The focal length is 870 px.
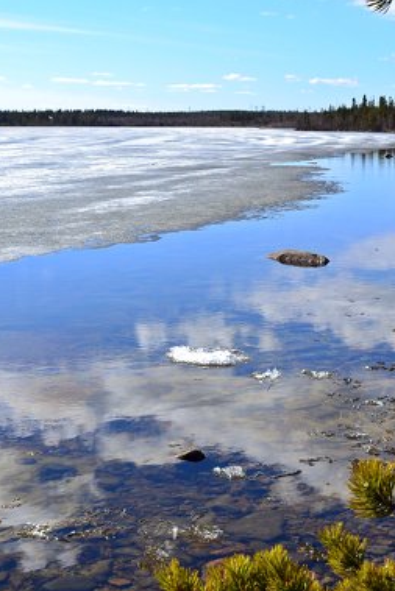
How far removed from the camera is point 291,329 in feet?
54.9

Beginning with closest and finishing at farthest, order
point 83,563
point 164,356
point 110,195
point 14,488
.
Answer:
point 83,563, point 14,488, point 164,356, point 110,195

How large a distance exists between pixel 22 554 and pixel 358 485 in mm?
4852

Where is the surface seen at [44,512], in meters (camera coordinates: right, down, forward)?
(-1.55, 2.18, 8.93)

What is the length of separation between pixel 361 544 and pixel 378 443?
6.50 m

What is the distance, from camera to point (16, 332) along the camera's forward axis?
16.5 metres

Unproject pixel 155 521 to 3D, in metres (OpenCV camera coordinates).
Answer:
(-0.42, 2.22, 8.75)

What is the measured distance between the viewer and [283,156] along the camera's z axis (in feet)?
249

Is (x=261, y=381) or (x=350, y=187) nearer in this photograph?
(x=261, y=381)

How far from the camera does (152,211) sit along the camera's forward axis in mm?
35263

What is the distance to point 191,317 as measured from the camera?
17.8 m

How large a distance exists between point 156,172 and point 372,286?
36591 millimetres

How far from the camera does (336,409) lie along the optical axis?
12.0 meters

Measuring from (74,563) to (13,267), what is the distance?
16.3 m

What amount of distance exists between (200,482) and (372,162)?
6430 cm

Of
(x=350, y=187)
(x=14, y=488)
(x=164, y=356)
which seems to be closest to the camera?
(x=14, y=488)

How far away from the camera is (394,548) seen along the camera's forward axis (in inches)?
321

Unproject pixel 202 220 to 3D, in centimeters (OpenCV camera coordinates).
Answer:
(17, -283, 3275)

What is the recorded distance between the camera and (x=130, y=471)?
10.0 m

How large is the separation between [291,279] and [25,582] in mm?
14877

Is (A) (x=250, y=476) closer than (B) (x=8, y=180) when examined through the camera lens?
Yes

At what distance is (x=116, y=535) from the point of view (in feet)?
27.7

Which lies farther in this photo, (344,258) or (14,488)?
(344,258)
